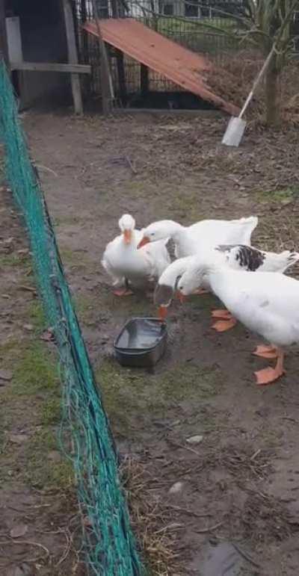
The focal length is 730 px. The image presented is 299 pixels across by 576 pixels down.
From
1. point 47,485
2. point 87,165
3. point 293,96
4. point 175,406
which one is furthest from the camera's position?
point 293,96

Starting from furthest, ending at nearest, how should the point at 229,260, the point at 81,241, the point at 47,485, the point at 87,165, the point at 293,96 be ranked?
the point at 293,96 → the point at 87,165 → the point at 81,241 → the point at 229,260 → the point at 47,485

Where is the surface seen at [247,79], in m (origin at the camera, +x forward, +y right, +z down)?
(10.50, 1.41, -3.00)

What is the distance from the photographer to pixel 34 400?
4.06 meters

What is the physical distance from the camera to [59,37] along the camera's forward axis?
11188 millimetres

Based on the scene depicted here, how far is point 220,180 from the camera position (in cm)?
762

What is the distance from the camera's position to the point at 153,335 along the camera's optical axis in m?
4.62

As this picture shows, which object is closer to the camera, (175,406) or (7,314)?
(175,406)

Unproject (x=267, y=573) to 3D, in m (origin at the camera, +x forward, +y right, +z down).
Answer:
(2.90, 0.47, 1.13)

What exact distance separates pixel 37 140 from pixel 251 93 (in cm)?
272

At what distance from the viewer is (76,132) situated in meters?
9.53

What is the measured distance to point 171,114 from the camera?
33.3 feet

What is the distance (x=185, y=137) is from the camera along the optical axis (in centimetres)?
906

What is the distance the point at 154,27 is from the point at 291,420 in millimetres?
10795

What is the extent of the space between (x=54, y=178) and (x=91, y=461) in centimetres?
577

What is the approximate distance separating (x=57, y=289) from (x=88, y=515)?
918mm

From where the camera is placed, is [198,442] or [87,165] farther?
[87,165]

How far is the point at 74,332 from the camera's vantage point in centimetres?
299

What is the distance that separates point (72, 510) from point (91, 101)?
8868mm

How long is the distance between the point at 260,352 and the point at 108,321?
109 cm

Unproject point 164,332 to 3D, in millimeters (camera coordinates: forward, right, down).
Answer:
(4551, 95, 279)

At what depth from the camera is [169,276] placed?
4.59 m
